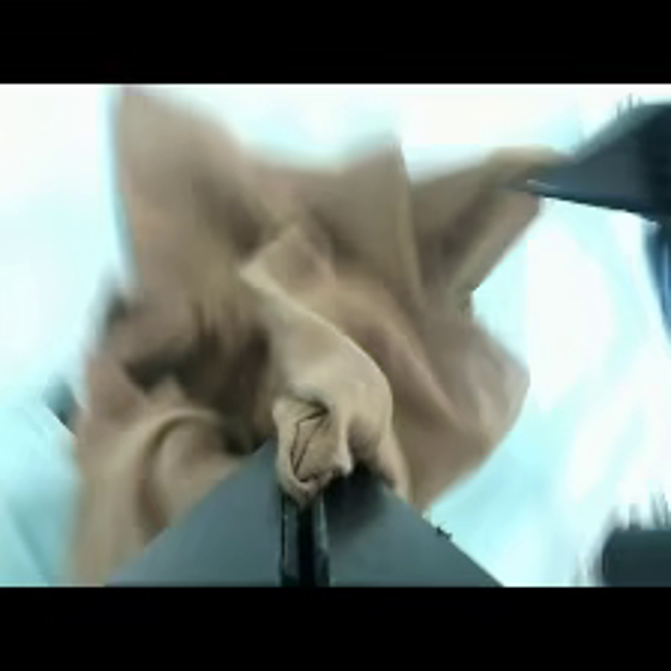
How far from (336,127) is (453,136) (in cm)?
13.6

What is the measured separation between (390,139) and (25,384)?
1.053 feet

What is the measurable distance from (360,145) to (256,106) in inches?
3.64

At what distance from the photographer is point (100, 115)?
0.357 m

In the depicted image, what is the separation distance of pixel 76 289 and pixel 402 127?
0.297 metres

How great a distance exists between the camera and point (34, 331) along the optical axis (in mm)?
320

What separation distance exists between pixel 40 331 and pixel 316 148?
0.733 ft

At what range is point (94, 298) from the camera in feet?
1.115

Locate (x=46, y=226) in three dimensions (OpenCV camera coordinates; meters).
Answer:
(-0.123, -0.056, 0.331)

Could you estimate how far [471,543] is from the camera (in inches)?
20.13

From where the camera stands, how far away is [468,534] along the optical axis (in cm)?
51.1

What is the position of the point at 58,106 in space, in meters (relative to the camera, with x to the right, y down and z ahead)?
(-0.120, -0.114, 0.340)

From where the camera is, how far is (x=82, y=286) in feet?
1.109

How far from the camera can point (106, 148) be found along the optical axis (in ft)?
1.171

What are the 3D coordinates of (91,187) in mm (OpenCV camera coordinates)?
(-107, -78, 349)

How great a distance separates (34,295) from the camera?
12.73 inches

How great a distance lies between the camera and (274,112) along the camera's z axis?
0.442 m

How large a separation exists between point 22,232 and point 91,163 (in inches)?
2.03
